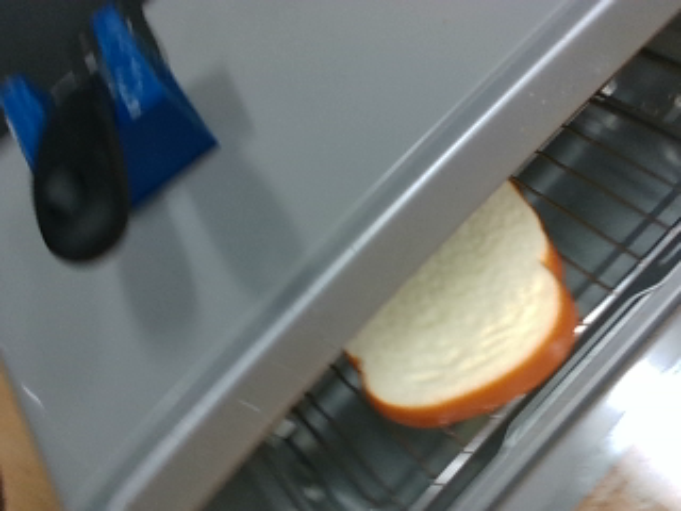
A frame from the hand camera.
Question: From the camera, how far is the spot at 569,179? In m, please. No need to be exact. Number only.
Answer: 0.38

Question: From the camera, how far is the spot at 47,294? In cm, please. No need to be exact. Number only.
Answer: 24

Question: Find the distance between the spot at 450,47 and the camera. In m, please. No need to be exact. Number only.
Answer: 0.21

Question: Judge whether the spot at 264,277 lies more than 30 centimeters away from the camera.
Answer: no

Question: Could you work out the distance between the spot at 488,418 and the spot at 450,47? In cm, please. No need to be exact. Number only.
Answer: 15

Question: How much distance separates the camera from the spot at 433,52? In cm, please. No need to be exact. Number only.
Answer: 22

